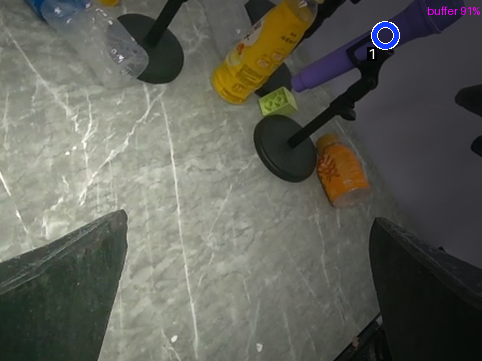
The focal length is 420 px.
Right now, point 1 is 41 cm from the gripper tips.
